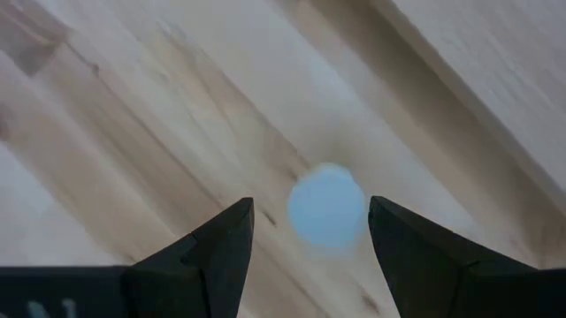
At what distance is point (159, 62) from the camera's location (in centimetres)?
16.2

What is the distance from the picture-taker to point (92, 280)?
0.036 m

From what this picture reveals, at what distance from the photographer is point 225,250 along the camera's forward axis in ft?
0.242

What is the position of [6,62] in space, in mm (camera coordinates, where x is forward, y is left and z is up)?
(174, 171, 60)

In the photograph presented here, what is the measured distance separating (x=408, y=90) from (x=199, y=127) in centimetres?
11.5

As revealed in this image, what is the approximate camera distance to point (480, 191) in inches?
5.85

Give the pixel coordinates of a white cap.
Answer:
(326,205)

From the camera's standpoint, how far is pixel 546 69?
0.098 meters

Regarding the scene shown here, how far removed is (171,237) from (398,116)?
0.148 metres

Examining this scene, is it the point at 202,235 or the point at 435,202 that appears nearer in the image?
the point at 202,235

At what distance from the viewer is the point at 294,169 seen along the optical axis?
0.524 feet

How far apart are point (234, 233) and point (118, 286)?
45 millimetres

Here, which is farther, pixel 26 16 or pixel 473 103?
pixel 26 16

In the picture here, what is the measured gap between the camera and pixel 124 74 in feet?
0.544

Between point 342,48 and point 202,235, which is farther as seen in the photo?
point 342,48

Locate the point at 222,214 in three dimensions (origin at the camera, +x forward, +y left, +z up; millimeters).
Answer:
(89, 20, -17)

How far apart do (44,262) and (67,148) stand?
0.079 meters

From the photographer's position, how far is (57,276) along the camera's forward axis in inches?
1.41
